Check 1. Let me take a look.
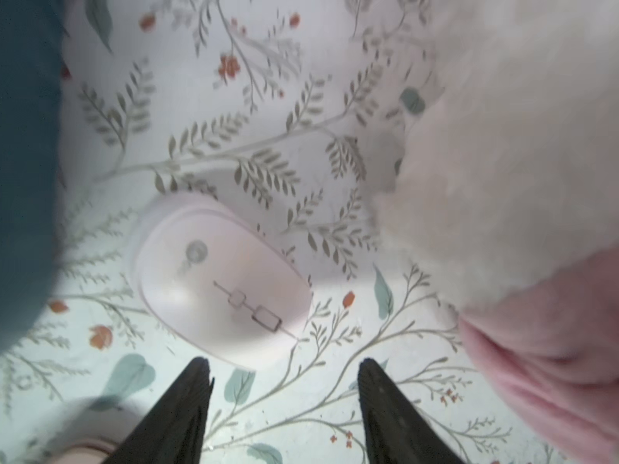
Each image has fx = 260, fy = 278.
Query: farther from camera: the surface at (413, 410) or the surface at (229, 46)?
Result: surface at (229, 46)
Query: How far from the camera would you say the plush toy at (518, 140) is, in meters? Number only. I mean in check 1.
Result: 0.090
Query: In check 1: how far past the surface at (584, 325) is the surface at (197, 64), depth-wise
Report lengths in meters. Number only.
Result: 0.049
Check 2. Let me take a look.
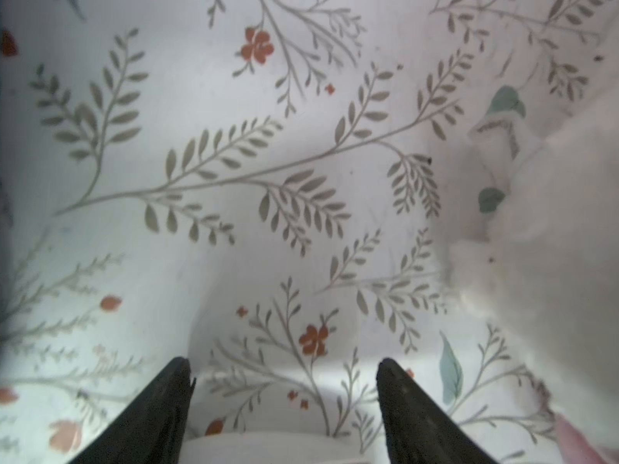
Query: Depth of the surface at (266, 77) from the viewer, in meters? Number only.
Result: 0.102
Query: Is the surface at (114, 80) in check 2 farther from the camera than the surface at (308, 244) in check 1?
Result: No
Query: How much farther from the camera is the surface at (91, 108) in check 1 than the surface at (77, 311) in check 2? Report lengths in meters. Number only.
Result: 0.038
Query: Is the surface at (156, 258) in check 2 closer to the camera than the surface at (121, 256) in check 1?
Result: Yes
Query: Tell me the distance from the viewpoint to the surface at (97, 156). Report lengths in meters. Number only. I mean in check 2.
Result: 0.086
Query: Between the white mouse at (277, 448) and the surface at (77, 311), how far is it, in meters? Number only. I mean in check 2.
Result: 0.094
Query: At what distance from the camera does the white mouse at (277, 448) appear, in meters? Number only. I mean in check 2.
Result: 0.110
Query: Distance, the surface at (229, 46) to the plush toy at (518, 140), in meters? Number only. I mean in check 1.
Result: 0.147
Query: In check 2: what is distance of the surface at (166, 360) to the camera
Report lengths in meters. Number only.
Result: 0.096
